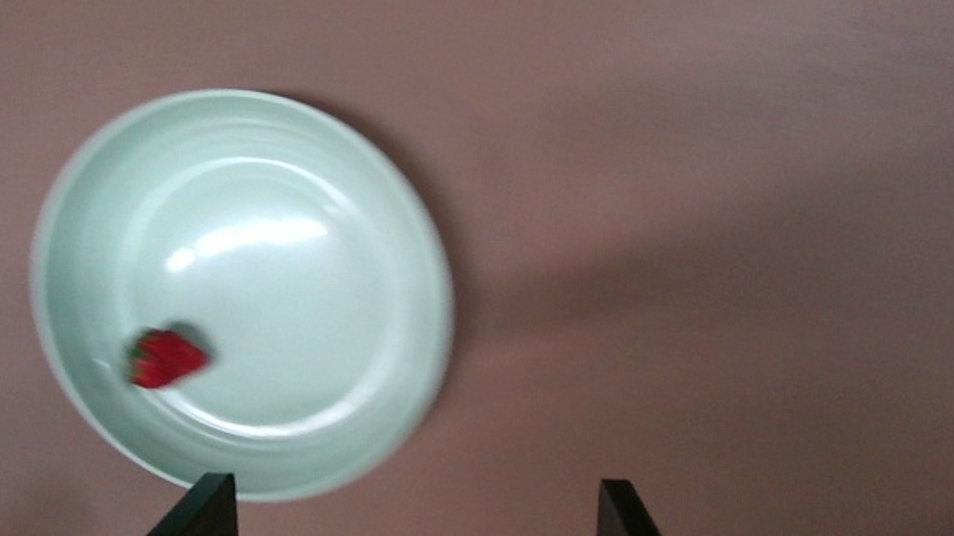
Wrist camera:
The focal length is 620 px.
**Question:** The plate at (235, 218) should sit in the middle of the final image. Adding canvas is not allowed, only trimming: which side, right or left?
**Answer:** right

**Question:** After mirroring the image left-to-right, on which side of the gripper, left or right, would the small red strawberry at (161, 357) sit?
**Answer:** right

